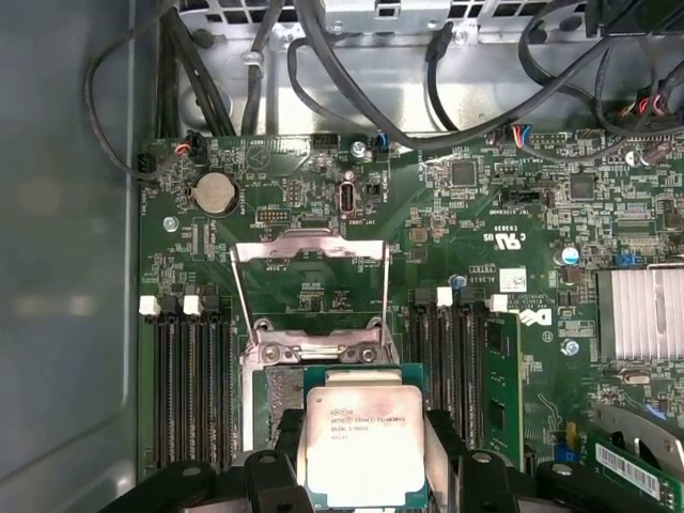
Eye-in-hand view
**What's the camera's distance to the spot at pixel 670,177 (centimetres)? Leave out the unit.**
20.7

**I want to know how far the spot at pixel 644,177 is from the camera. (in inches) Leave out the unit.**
8.1

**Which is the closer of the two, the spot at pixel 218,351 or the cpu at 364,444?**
cpu at 364,444

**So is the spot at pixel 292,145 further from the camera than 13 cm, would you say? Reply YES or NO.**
YES

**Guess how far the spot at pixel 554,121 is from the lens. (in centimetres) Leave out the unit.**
22.1

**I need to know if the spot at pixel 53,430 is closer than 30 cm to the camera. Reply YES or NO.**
YES

